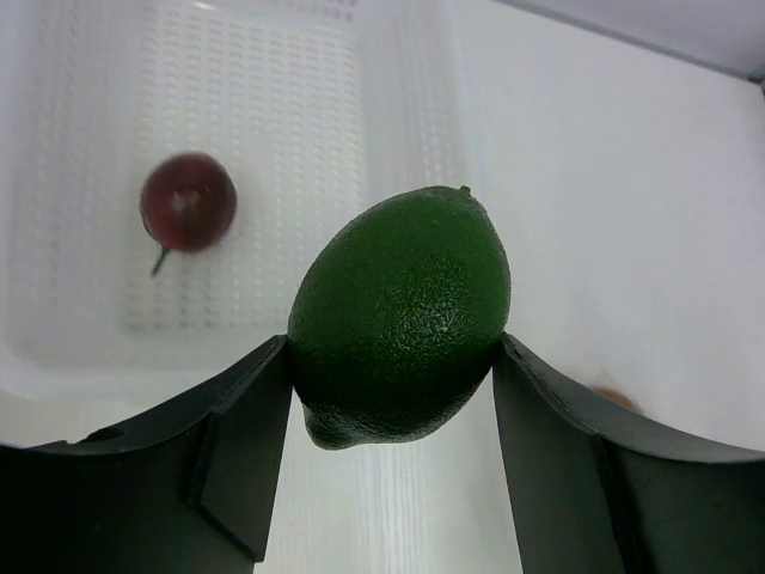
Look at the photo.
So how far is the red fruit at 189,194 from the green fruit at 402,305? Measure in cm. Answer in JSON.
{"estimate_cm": 21.1}
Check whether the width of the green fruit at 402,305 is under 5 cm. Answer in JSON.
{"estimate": false}
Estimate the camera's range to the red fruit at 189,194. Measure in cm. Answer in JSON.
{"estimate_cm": 28.2}
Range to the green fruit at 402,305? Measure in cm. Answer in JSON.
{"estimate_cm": 12.3}
